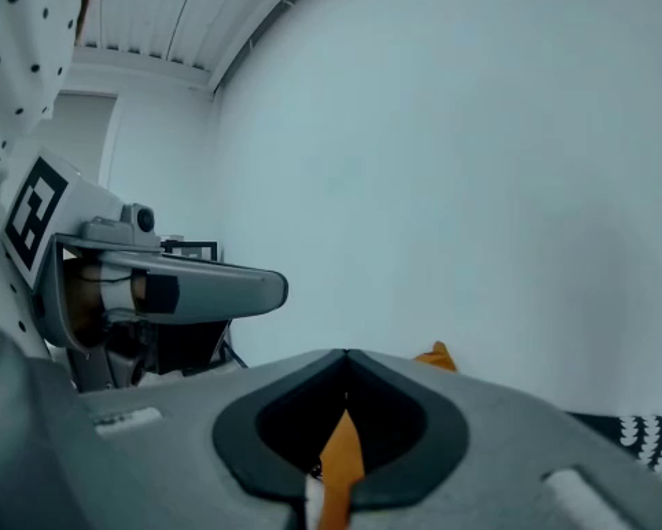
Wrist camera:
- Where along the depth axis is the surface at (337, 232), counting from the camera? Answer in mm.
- 660 mm.
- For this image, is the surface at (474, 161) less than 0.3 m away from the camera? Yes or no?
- No.
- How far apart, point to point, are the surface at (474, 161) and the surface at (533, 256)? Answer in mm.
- 234 mm.
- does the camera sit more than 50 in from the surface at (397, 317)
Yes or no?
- No.
